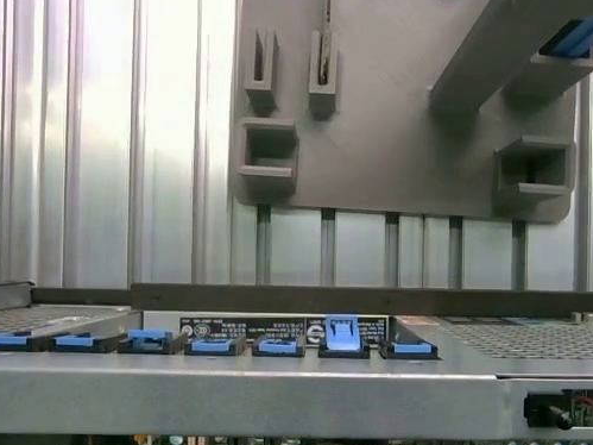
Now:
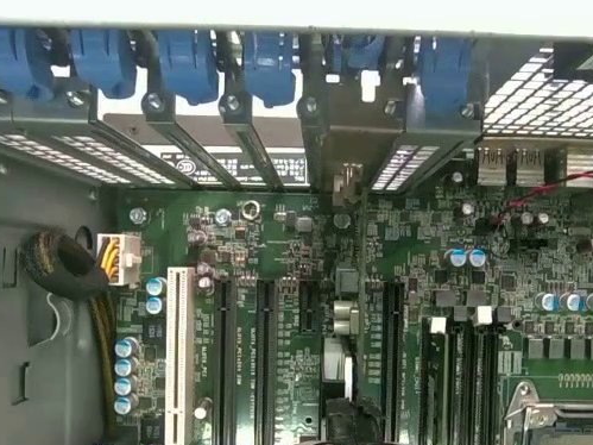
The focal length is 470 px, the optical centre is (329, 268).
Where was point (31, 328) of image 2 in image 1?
out of view
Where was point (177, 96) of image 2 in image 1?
hidden
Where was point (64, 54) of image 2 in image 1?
hidden
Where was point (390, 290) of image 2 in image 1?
hidden
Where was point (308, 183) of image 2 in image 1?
hidden
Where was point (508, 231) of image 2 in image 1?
hidden
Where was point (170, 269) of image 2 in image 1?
hidden
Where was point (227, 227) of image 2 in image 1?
hidden
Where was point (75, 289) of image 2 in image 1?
out of view
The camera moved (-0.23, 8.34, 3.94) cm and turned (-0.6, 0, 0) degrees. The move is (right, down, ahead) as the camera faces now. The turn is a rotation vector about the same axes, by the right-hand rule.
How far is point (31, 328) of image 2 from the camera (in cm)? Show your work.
In image 1: out of view, so can't triangulate
Depth ≈ 17.6 cm
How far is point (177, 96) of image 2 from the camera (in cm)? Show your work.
In image 1: hidden, so can't triangulate
Depth ≈ 12.1 cm
